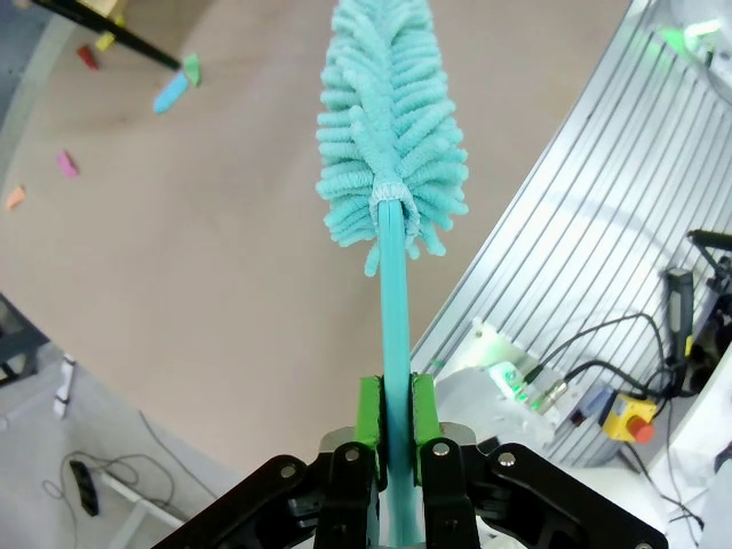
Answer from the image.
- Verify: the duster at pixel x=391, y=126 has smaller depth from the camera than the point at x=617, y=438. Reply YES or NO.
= YES
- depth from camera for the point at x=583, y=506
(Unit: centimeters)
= 7.7
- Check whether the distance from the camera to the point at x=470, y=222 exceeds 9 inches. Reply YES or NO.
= YES
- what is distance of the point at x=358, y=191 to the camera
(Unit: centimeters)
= 16.1
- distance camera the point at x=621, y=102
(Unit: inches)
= 20.8
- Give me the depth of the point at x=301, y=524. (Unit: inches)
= 3.9
